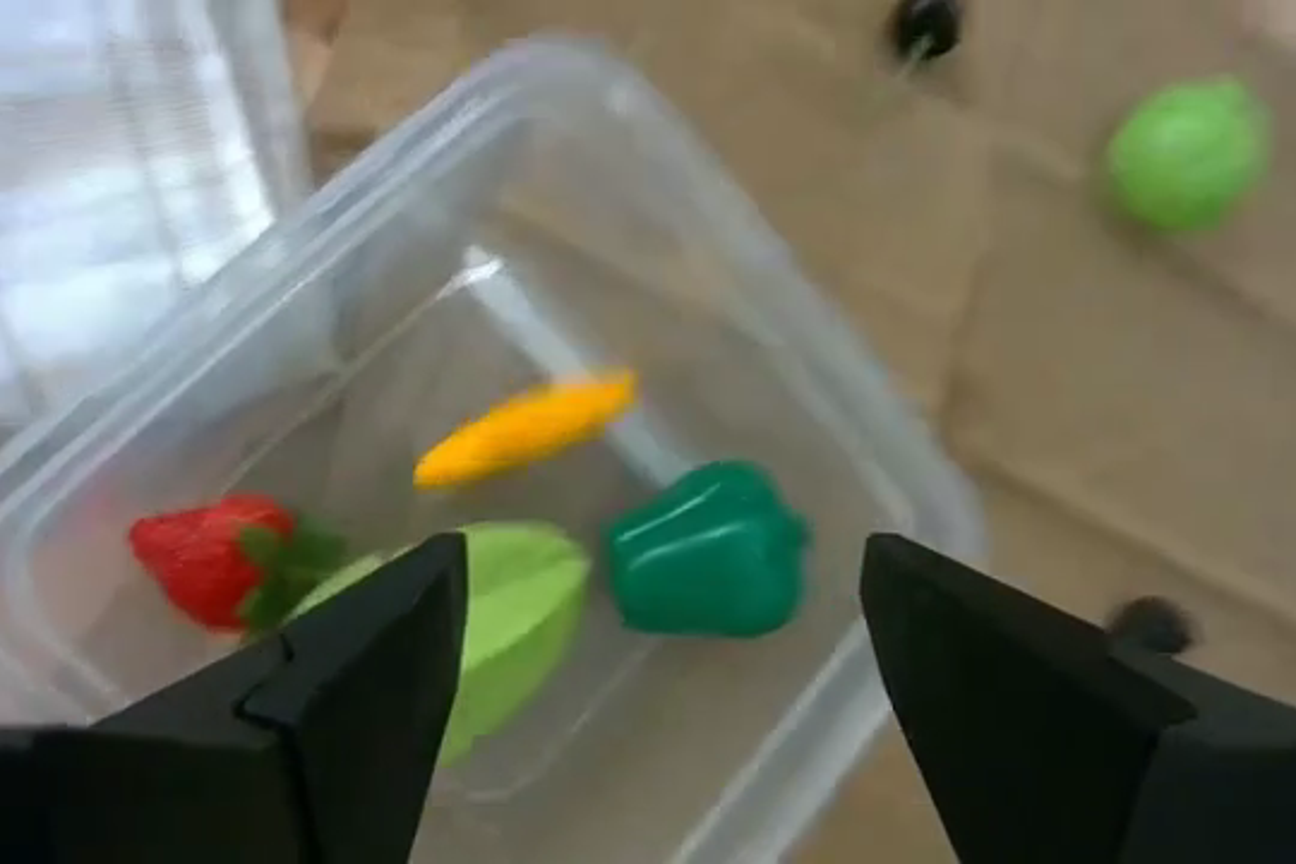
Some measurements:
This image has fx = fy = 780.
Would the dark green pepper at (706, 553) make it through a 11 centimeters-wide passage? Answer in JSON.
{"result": true}
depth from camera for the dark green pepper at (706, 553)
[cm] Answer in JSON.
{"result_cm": 20.5}
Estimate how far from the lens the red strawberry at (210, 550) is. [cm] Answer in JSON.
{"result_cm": 17.4}
